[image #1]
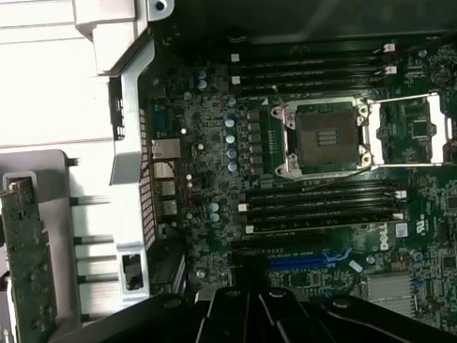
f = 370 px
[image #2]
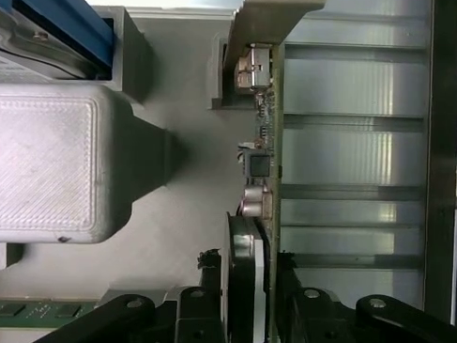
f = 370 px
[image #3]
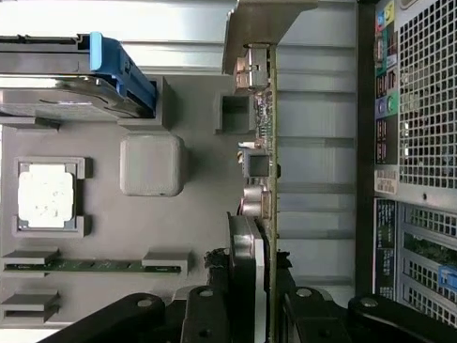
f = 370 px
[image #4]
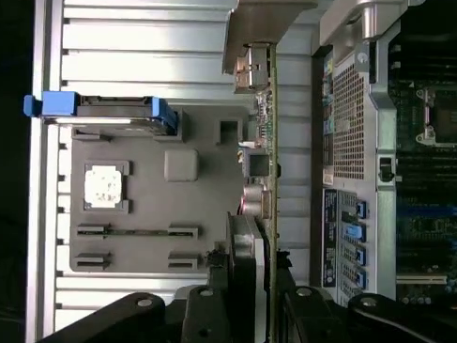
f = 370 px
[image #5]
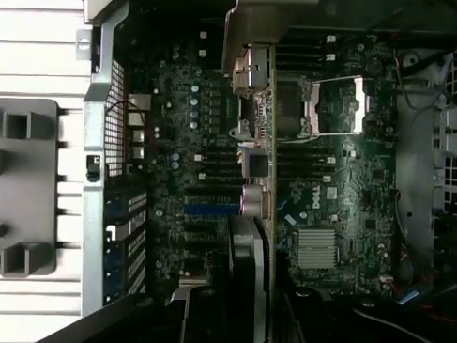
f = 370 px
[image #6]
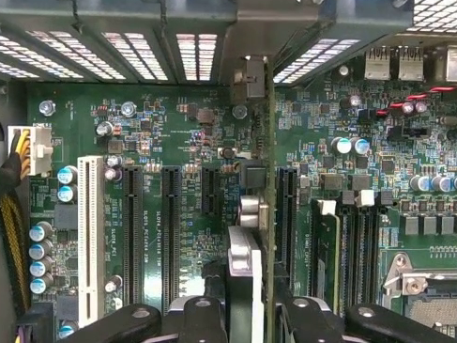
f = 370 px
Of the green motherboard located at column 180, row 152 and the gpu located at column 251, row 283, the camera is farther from the green motherboard.
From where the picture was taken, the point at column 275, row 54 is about 123 millimetres away.
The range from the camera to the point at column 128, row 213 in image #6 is 195 millimetres.
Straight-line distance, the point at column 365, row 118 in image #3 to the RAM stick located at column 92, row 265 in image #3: 252 millimetres.
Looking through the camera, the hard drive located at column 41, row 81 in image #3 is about 162 millimetres away.
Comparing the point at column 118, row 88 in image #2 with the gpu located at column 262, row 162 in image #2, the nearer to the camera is the gpu located at column 262, row 162 in image #2.
